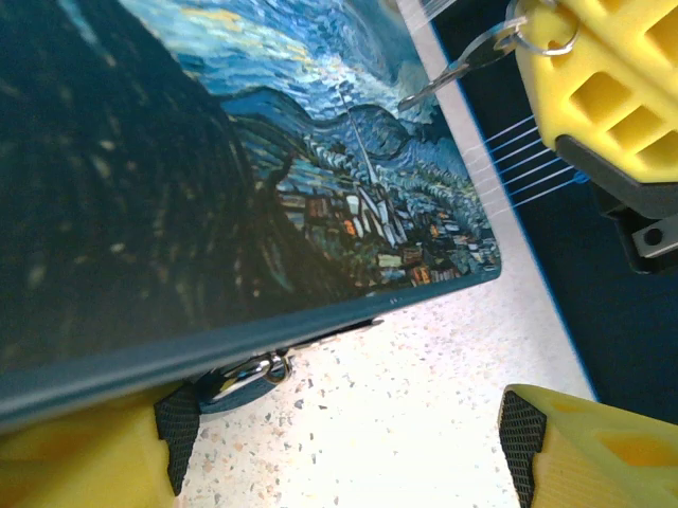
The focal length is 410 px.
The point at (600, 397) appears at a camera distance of 0.56 m.
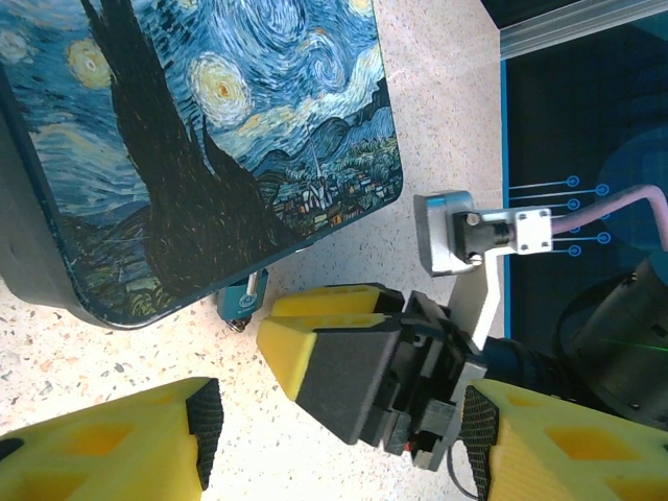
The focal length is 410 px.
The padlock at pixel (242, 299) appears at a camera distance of 0.21 m.
